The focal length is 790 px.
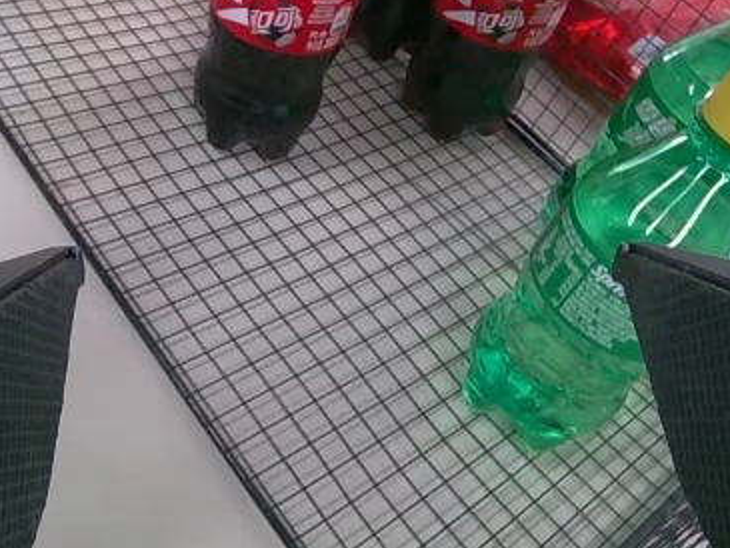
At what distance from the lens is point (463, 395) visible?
33.5 cm

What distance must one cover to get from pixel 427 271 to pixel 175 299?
4.85 inches

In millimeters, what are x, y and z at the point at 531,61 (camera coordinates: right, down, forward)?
(83, -107, 399)

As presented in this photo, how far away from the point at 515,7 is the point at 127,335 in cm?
22.7

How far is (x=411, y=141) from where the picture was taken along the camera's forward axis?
429 mm

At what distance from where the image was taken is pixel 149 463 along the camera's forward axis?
10.38 inches

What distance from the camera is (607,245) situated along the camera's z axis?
0.834 feet

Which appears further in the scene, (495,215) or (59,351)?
(495,215)

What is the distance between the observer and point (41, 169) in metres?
0.326

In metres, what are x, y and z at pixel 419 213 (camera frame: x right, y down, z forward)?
(0.026, -0.031, 0.398)

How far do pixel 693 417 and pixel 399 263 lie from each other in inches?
11.12

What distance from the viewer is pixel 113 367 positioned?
281 mm

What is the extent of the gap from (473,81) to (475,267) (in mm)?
94

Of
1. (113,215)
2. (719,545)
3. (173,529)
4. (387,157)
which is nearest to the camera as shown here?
(719,545)

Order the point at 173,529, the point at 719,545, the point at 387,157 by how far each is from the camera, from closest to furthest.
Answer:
the point at 719,545 < the point at 173,529 < the point at 387,157

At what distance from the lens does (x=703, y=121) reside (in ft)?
0.780

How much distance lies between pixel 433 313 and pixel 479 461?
0.071 meters

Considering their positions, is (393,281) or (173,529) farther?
(393,281)

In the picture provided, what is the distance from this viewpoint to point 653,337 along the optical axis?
0.099 m

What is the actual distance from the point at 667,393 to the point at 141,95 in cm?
33.5

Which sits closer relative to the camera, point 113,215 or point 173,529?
point 173,529

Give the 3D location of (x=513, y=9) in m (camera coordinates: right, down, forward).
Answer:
(0.068, -0.122, 0.365)

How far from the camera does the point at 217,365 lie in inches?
11.77
